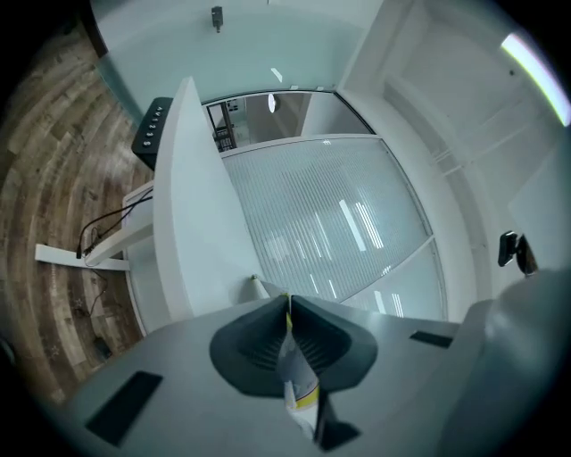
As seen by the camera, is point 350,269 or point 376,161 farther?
point 376,161

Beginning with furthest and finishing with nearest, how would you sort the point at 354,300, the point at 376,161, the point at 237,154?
the point at 376,161 → the point at 237,154 → the point at 354,300

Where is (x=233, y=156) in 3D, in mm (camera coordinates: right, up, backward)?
(-337, 458, -771)

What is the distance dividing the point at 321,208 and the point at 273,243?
0.346m

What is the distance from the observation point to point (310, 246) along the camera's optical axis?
715 mm

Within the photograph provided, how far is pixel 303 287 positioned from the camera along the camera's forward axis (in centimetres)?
66.0

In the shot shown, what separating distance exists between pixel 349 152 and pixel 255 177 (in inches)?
29.52

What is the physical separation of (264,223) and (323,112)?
1.678m

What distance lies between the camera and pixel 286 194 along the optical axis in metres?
0.763

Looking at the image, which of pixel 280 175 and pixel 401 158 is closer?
pixel 280 175

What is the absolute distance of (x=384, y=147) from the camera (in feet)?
3.345

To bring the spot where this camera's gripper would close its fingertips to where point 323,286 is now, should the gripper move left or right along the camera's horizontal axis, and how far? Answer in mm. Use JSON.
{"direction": "right", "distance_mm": 192}

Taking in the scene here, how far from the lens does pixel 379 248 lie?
766mm

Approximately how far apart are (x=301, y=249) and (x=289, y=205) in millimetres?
252

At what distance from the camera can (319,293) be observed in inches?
26.05

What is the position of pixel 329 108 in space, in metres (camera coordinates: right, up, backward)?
(0.538, 1.477, -1.293)

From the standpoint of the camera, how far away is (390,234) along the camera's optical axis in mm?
802

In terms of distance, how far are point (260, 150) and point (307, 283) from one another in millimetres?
857

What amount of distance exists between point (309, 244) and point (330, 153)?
67.5 cm

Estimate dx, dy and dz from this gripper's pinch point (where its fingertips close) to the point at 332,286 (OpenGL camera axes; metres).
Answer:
(0.244, -0.268, -0.567)

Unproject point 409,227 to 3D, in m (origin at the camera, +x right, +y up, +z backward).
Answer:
(0.969, 0.006, -0.843)

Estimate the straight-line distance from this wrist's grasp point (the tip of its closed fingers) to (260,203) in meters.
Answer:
0.667

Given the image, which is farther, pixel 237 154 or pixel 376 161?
pixel 376 161

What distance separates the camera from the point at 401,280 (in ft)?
2.389

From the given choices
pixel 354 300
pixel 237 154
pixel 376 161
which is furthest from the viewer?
pixel 376 161

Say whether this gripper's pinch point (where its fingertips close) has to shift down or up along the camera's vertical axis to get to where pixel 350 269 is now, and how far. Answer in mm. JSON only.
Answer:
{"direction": "down", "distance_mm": 183}

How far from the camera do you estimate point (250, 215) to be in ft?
2.326
